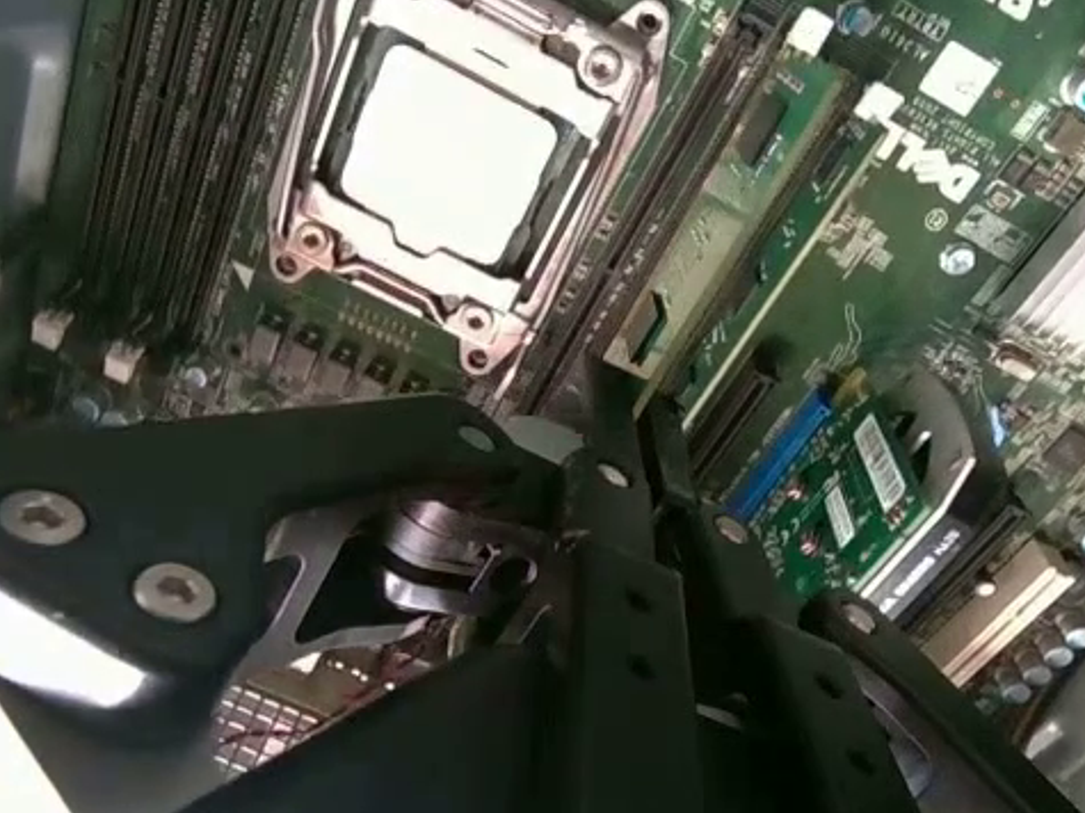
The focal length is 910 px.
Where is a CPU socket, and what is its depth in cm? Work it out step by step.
Location: (473, 117)
Endpoints: (301, 107), (607, 200)
Span in the image = sqrt((607 - 301)^2 + (200 - 107)^2) = 320 px
Physical span: about 7.6 cm
Depth = focal length * physical span / span in the image = 910 * 7.6 / 320 = 21.6 cm
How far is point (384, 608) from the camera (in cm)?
11.0
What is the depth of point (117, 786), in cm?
7.0
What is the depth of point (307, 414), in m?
0.105
